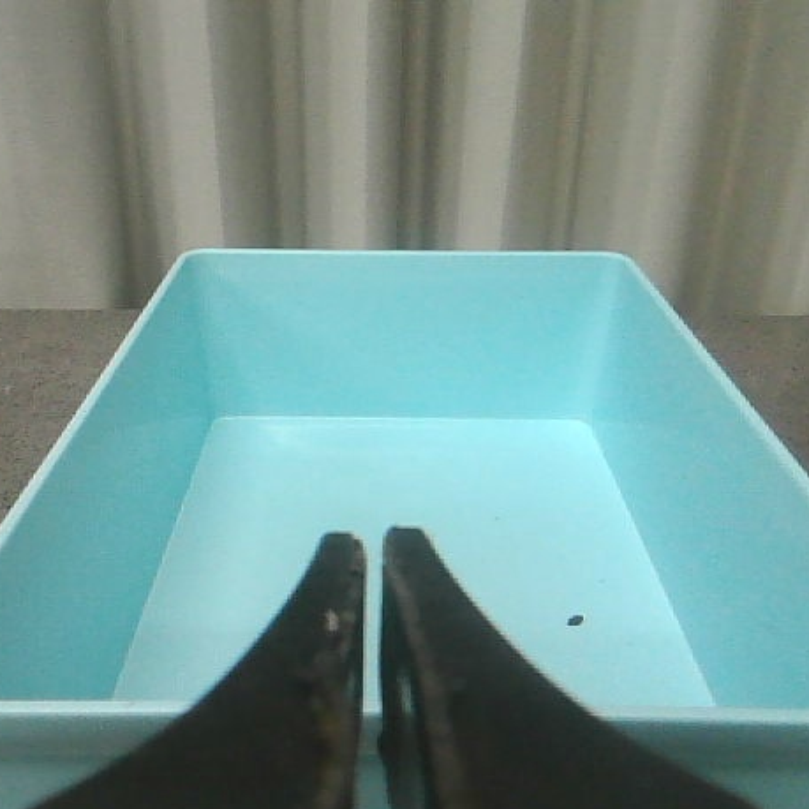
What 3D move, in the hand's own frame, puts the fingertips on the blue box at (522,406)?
Right: 3.6 in, down: 4.4 in, forward: 14.2 in.
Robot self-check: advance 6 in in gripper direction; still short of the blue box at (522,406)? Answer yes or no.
Yes.
